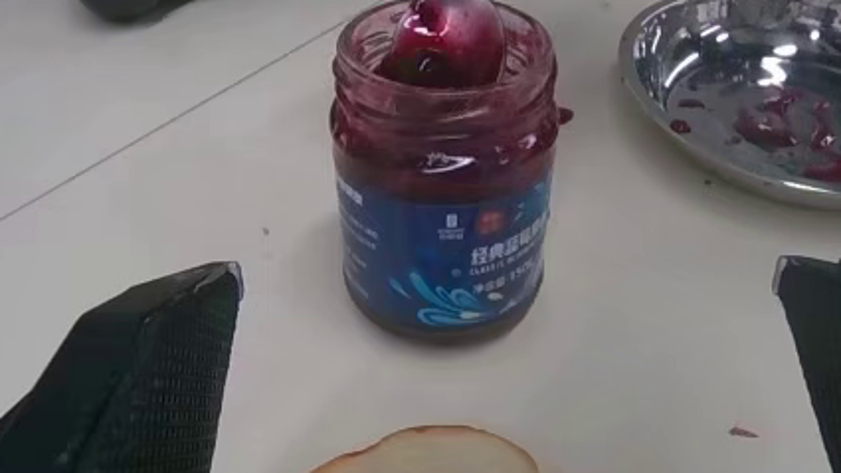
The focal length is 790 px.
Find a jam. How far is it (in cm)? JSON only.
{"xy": [444, 171], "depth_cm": 17.9}
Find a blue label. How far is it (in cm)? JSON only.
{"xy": [428, 266], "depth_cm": 19.5}
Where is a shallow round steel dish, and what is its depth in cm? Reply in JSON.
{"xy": [828, 101], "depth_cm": 31.5}
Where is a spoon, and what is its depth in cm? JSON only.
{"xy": [450, 34], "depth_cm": 18.4}
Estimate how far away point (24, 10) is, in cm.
37.4
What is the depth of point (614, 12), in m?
0.38
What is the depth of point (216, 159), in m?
0.29
